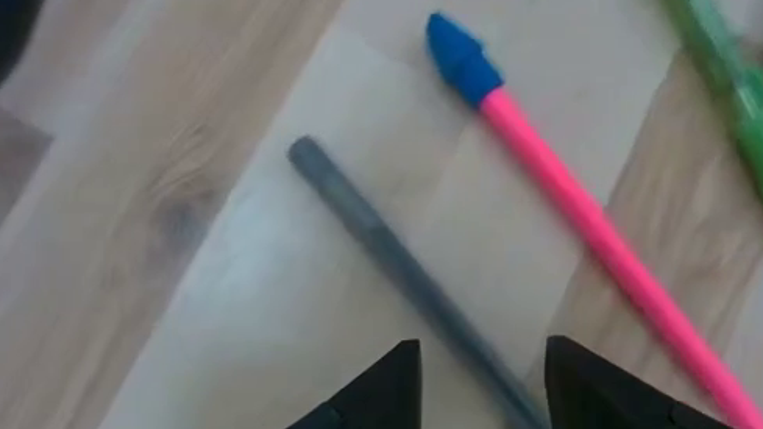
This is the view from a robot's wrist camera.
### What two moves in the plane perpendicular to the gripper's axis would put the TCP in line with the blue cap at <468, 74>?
Left by 0.4 cm / up by 6.0 cm.

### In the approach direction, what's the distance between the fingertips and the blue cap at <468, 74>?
Roughly 4.0 cm.

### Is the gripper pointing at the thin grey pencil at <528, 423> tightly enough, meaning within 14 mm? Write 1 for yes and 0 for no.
0

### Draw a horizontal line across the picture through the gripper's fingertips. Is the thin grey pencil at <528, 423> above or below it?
Below.

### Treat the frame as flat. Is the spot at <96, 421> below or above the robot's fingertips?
Below.

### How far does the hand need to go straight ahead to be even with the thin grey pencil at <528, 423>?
Roughly 1.0 cm.

